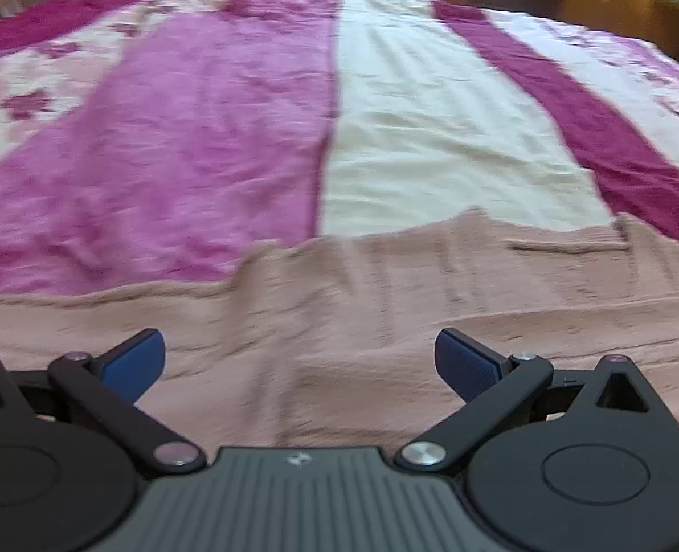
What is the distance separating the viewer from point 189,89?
1.715ft

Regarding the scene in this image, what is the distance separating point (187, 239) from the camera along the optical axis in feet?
0.968

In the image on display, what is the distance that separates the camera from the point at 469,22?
3.288 ft

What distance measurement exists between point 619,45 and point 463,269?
1325 mm

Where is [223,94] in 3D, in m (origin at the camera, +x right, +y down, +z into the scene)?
(-0.157, -0.246, 0.525)

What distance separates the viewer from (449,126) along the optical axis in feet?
1.514

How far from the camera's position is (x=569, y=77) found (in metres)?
0.669

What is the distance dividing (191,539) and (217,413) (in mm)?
148

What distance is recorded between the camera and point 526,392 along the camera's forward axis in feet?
0.265

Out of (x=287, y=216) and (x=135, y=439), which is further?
(x=287, y=216)

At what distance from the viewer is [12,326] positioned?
0.225 m

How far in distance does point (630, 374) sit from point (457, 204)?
0.299m

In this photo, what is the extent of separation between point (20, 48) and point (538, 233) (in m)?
0.895

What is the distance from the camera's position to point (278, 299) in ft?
0.824

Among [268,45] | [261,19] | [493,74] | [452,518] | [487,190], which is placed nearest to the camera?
[452,518]

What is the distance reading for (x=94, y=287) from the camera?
267mm

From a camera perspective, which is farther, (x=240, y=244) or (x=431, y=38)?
(x=431, y=38)

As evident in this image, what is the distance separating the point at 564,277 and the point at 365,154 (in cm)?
22.4

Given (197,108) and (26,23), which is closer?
(197,108)

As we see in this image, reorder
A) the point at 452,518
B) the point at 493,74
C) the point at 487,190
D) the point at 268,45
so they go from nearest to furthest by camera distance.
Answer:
the point at 452,518 < the point at 487,190 < the point at 493,74 < the point at 268,45

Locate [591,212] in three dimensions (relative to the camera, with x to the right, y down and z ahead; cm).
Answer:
(25.0, -5.4, 36.1)

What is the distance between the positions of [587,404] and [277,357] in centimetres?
17.3

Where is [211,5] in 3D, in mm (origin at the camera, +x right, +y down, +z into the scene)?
(-389, -843, 1087)
